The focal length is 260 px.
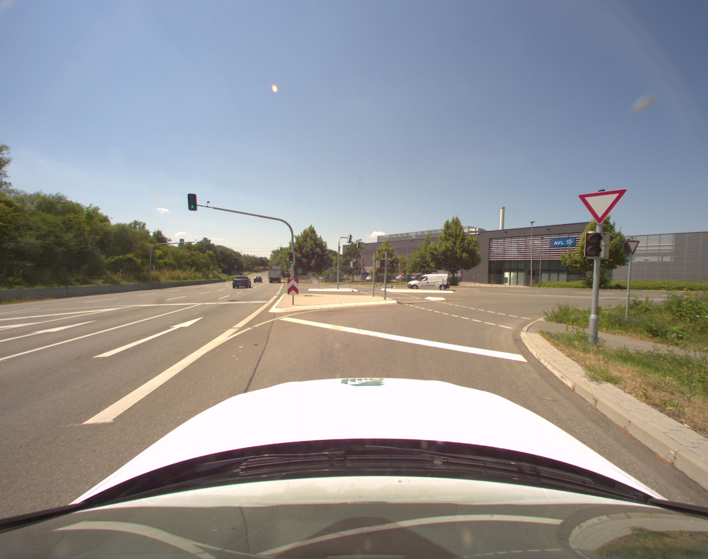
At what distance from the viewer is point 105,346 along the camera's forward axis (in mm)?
5961

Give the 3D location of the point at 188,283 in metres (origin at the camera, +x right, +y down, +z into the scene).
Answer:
(-29.83, 0.90, 46.26)

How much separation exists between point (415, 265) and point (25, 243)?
46546 mm

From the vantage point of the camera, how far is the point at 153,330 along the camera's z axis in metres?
7.67

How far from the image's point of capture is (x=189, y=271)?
54131 millimetres

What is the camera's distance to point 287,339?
644cm

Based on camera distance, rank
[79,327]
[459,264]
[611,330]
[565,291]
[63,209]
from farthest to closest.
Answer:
1. [63,209]
2. [459,264]
3. [565,291]
4. [611,330]
5. [79,327]

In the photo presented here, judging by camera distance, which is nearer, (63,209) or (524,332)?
(524,332)

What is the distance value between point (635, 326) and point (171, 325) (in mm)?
15030

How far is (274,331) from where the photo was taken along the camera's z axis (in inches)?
289

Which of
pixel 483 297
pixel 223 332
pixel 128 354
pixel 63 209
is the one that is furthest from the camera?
pixel 63 209

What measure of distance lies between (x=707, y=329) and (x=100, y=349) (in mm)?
15875

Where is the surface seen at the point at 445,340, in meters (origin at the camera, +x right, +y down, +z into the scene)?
(2.16, 1.54, 6.59)

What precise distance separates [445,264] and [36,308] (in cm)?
4003

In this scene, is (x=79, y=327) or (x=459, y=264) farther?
(x=459, y=264)

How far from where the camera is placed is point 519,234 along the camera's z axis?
53813mm

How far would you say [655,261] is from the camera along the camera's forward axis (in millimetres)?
40309

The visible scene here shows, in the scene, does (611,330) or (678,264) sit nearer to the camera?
(611,330)

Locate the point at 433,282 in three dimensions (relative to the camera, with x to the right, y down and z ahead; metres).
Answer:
(8.40, 0.46, 29.95)

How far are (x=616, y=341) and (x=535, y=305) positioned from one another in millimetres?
10990

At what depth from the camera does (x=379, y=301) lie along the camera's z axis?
16329mm

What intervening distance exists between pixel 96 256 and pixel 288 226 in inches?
982

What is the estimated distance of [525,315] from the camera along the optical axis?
12.9m
